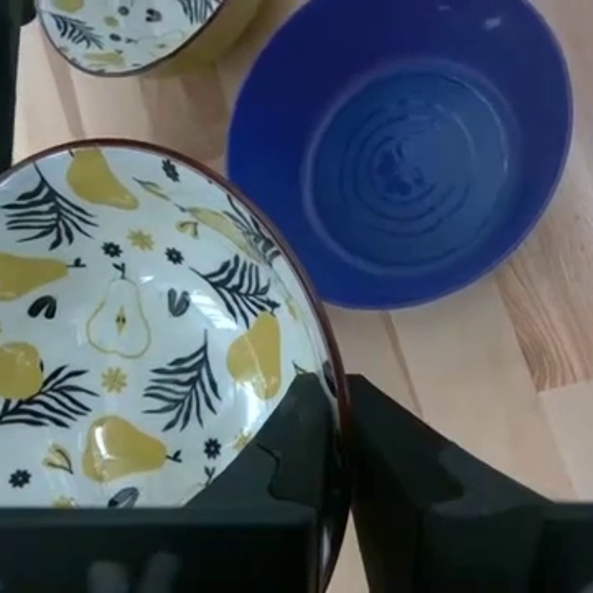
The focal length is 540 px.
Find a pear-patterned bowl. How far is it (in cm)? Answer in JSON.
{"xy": [119, 330], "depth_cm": 14.1}
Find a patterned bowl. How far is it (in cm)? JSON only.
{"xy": [122, 38], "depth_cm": 25.8}
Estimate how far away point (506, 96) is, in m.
0.20
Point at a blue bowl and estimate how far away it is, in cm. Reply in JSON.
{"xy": [401, 126], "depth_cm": 21.9}
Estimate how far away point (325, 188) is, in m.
0.23
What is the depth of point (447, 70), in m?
0.21
